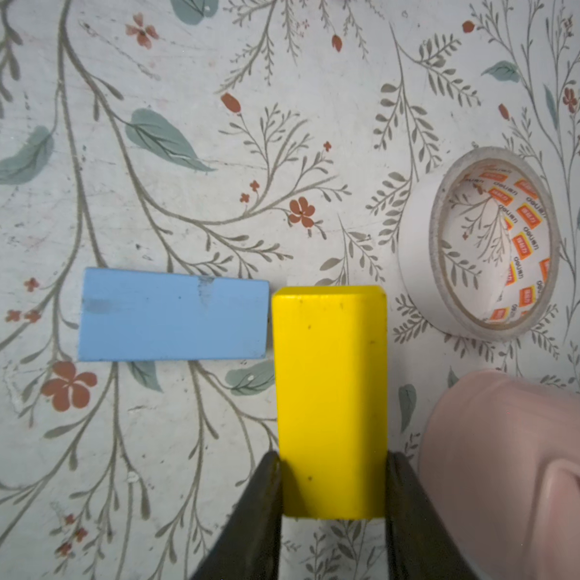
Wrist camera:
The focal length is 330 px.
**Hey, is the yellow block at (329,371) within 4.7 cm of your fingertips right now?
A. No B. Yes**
B

